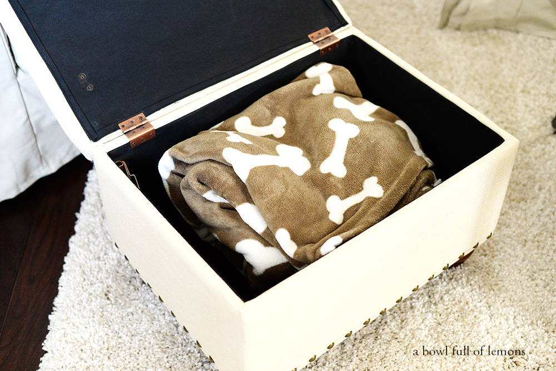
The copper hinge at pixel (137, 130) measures 6 cm across.
